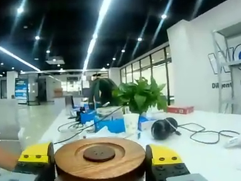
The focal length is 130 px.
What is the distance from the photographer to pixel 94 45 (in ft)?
14.42

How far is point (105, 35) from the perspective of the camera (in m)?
3.72

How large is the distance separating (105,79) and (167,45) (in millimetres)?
3670

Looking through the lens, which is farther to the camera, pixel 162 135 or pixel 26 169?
pixel 162 135

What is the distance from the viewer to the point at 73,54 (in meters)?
4.66

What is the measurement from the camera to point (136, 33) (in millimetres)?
3708

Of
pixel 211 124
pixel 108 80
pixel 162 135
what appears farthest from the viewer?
pixel 108 80

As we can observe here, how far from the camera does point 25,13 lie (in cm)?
202.0

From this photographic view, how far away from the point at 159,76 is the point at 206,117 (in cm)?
402.4

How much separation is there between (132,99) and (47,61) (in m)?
4.68

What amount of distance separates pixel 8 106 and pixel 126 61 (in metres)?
4.78

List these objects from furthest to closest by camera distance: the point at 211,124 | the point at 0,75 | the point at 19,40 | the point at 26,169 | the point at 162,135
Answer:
1. the point at 0,75
2. the point at 19,40
3. the point at 211,124
4. the point at 162,135
5. the point at 26,169

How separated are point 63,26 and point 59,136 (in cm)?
322.8

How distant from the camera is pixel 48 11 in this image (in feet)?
7.43

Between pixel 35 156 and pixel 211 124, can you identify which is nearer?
pixel 35 156

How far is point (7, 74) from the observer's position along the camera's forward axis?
405.1 centimetres

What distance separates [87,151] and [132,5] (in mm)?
2988

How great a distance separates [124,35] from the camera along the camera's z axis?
379.3 cm

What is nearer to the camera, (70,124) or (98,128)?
(98,128)

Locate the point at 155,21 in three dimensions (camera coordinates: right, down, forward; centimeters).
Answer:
(97.2, -178.2, 310.4)

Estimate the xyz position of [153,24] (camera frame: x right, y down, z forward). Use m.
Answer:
(0.945, -1.752, 3.235)

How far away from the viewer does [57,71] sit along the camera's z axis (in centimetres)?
474.4

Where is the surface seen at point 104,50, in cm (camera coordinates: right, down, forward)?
(-59.4, -147.8, 482.9)
